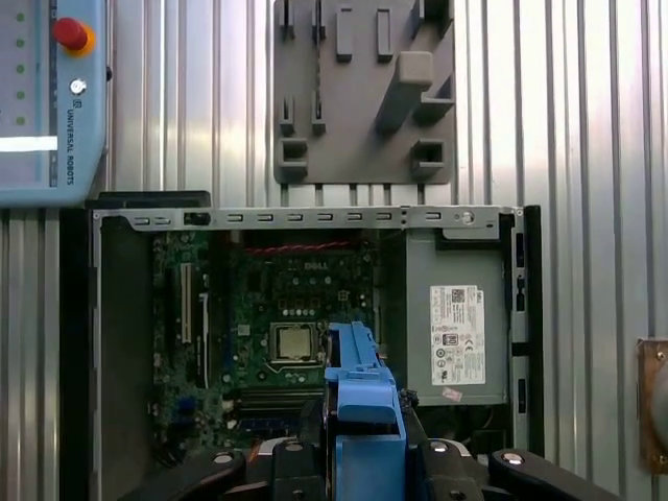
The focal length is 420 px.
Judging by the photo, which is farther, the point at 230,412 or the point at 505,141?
the point at 505,141

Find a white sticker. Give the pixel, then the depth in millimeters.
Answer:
[456, 334], 322 millimeters

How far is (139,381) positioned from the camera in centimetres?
40.2

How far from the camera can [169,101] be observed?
18.62 inches

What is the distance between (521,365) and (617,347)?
260mm

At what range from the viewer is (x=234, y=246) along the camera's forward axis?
459 millimetres

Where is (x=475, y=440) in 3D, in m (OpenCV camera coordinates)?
(0.114, 0.147, 0.328)

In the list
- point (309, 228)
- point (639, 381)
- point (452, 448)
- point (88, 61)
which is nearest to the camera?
point (452, 448)

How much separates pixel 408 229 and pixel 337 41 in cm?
26.8

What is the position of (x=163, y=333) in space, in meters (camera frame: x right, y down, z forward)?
(-0.185, 0.085, 0.452)

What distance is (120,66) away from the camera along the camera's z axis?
0.473m

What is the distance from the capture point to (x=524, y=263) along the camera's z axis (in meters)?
0.315

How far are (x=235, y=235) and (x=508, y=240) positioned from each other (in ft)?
0.909

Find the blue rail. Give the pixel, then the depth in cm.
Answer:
(362, 403), 13.4 cm

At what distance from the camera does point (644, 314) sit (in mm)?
487

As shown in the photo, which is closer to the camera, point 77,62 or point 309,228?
point 309,228

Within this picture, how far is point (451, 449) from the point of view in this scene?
0.372 ft

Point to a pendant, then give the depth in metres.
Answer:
[52, 94], 0.434 metres

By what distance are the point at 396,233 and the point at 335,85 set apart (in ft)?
0.708

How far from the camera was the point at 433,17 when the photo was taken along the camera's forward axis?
47.3cm
